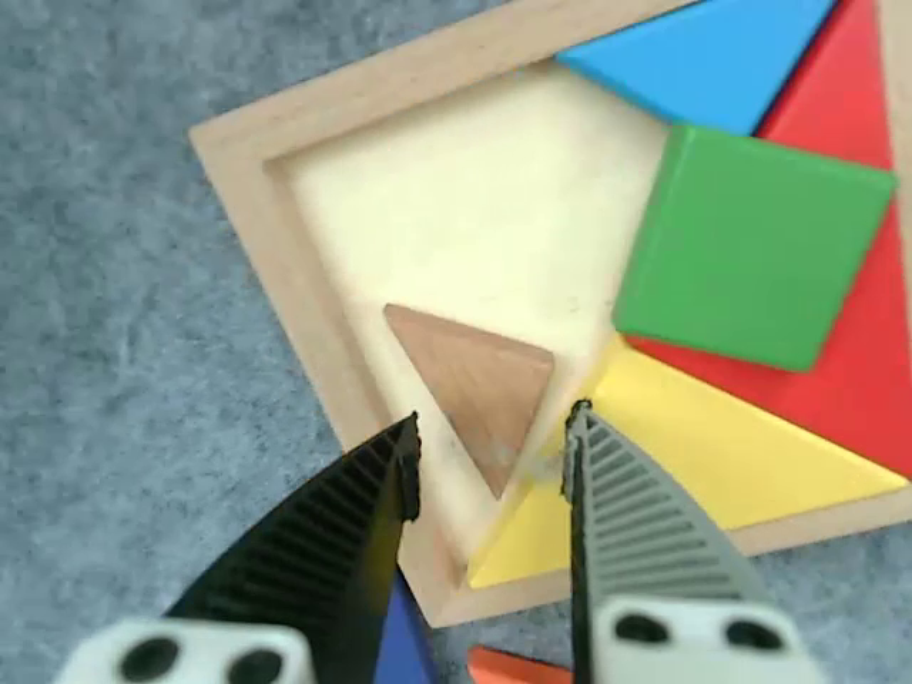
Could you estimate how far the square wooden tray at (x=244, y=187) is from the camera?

about 11.7 cm

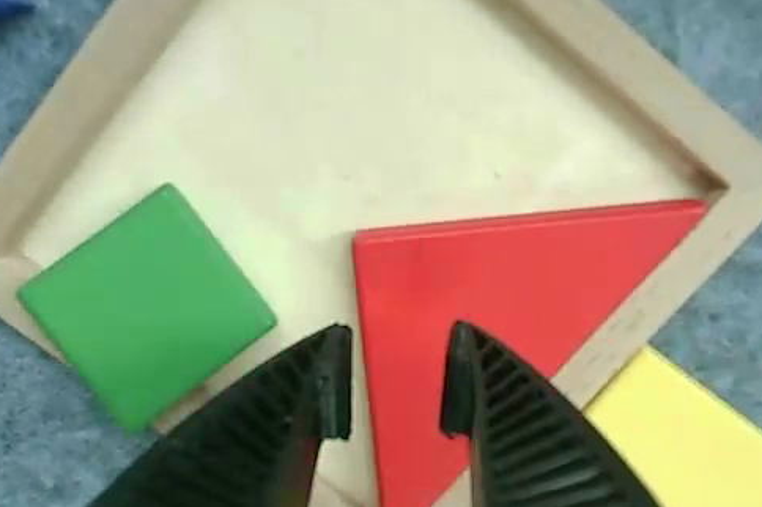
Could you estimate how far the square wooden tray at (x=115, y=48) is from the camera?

about 13.4 cm

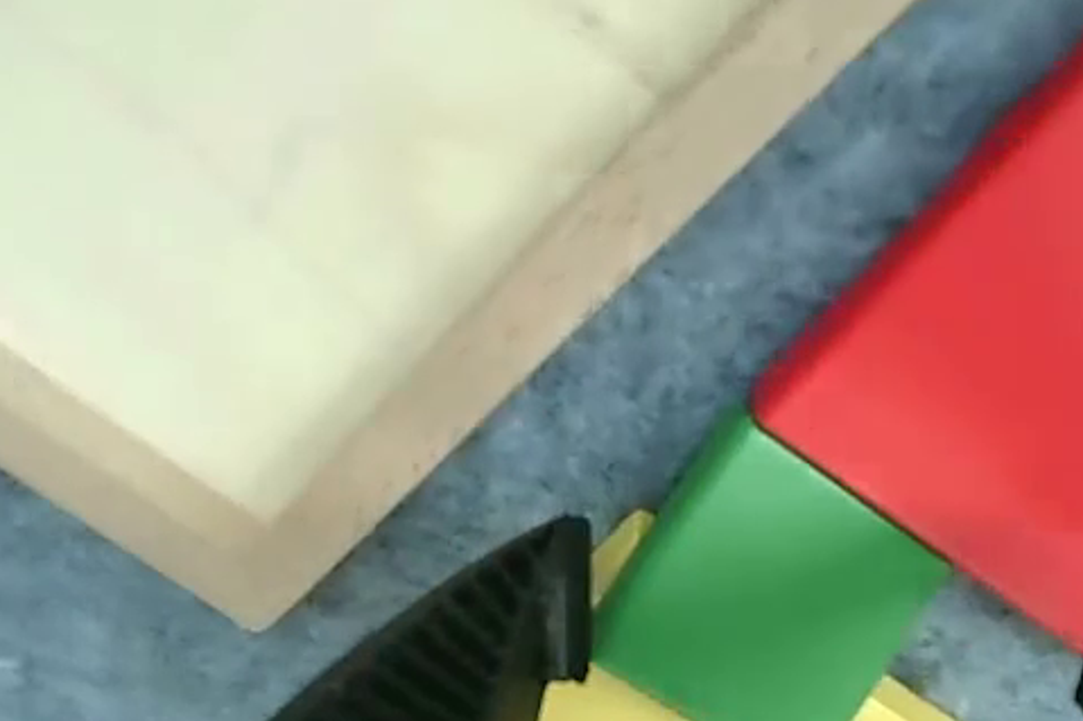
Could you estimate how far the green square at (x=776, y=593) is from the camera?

about 12.3 cm

